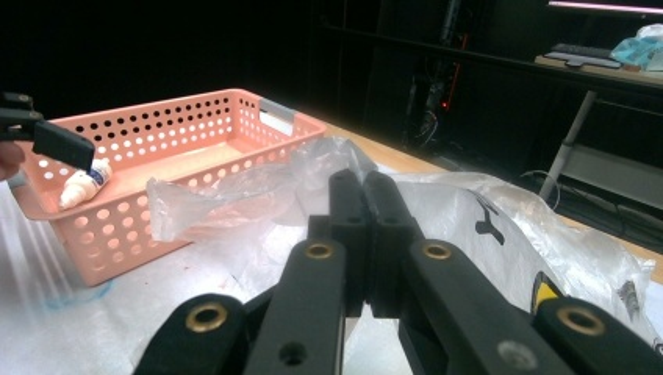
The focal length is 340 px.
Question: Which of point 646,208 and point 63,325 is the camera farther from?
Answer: Point 646,208

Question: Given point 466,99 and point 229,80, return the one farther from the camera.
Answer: Point 466,99

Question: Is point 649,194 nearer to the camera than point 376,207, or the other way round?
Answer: Point 376,207

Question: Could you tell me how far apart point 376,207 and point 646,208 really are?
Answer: 175 cm

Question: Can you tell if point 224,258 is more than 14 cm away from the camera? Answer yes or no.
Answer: Yes

